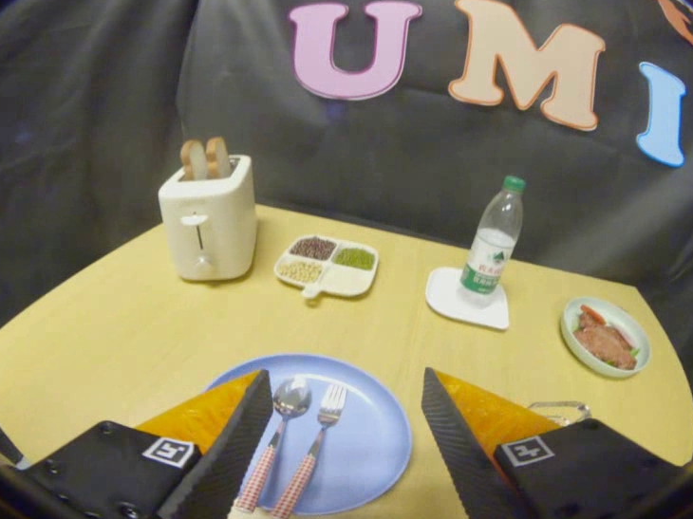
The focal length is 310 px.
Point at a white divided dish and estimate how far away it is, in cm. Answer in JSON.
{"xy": [343, 280], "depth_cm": 48.6}
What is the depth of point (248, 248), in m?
0.487
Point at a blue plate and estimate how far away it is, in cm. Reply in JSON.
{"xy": [368, 441], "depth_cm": 24.8}
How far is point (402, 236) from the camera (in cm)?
67.4
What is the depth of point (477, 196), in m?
0.656
